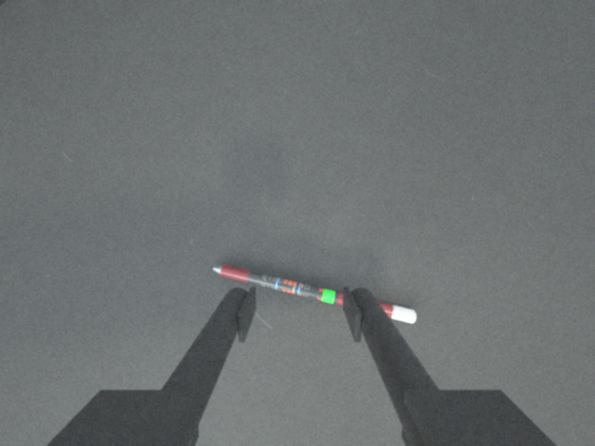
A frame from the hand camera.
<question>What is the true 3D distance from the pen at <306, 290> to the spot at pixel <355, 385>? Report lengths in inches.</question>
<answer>2.4</answer>
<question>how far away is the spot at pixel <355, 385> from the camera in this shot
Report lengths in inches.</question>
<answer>5.5</answer>
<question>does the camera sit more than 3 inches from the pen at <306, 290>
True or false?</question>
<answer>true</answer>
